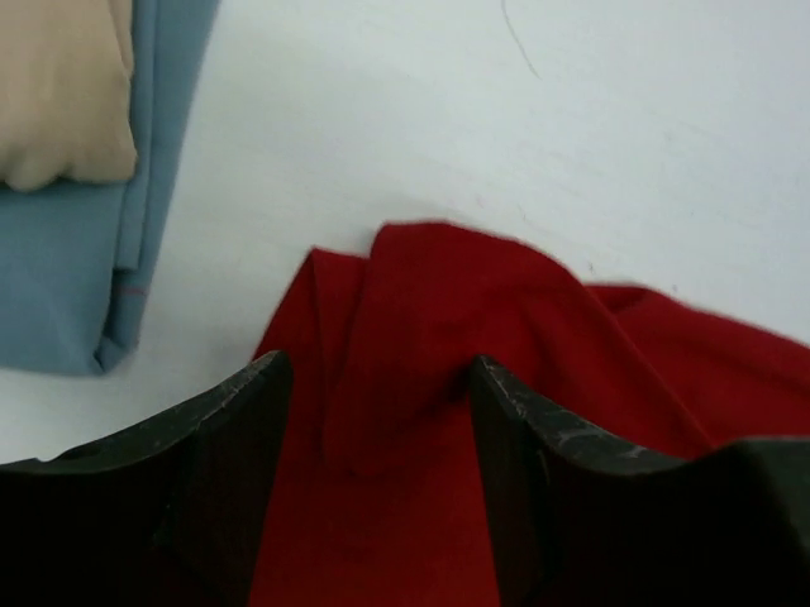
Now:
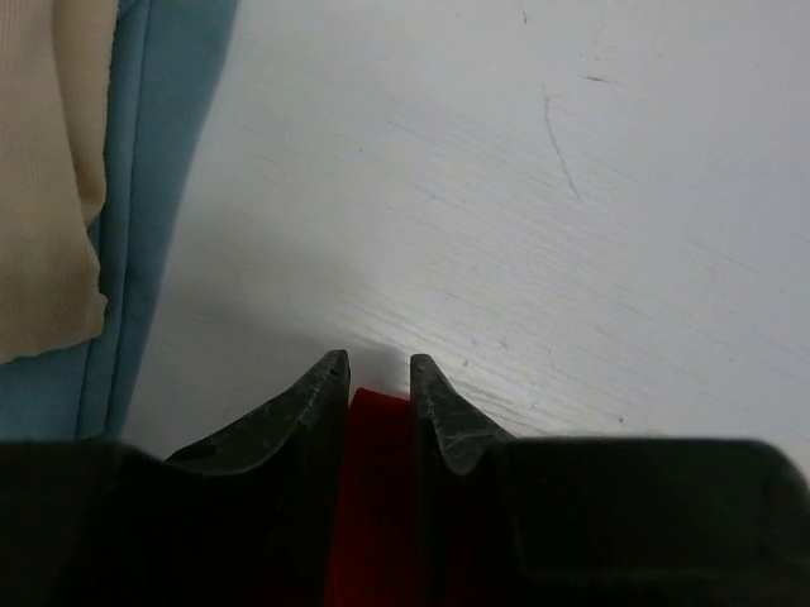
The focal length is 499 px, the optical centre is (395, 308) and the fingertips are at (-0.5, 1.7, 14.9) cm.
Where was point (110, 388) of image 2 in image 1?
[142, 235]
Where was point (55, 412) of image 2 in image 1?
[97, 240]
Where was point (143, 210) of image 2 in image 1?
[165, 91]
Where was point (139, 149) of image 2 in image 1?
[159, 41]
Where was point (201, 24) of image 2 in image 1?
out of view
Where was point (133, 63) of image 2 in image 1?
out of view
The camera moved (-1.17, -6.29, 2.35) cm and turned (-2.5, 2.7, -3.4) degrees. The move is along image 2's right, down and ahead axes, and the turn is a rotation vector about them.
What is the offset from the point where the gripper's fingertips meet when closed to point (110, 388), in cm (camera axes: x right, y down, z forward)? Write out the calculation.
Match in image 1: (142, 235)
Lens distortion: small
Corrected for the turn = (142, 235) rotated by (2.5, -2.7, 3.4) degrees = (115, 194)
Disparity in y = 194 - 388 = -194 px
Pixels from centre = 194 - 308 = -114 px
Depth = (focal length * move down - pixels from centre * move ahead) / disparity = (499 * (-6.29) - (-114) * 2.35) / (-194) = (-3138.71 - (-267.9)) / (-194) = -2870.81 / (-194) = 14.8 cm
Right of the camera = (x - centre x) * depth / focal length = (110 - 395) * 14.8 / 499 = -8.5 cm
Down from the camera = (y - centre y) * depth / focal length = (388 - 308) * 14.8 / 499 = 2.4 cm
Offset = (right, down, depth) - fingertips = (-8.5, 2.4, 14.8) - (-0.5, 1.7, 14.9) = (-8.0, 0.7, -0.1) cm
Between the fingers? no
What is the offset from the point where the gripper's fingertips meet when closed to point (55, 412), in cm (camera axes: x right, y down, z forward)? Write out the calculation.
Match in image 1: (97, 240)
Lens distortion: small
Corrected for the turn = (97, 240) rotated by (2.5, -2.7, 3.4) degrees = (67, 196)
Disparity in y = 196 - 412 = -216 px
Pixels from centre = 196 - 308 = -112 px
Depth = (focal length * move down - pixels from centre * move ahead) / disparity = (499 * (-6.29) - (-112) * 2.35) / (-216) = (-3138.71 - (-263.2)) / (-216) = -2875.51 / (-216) = 13.3 cm
Right of the camera = (x - centre x) * depth / focal length = (55 - 395) * 13.3 / 499 = -9.1 cm
Down from the camera = (y - centre y) * depth / focal length = (412 - 308) * 13.3 / 499 = 2.8 cm
Offset = (right, down, depth) - fingertips = (-9.1, 2.8, 13.3) - (-0.5, 1.7, 14.9) = (-8.6, 1.1, -1.6) cm
Between the fingers? no
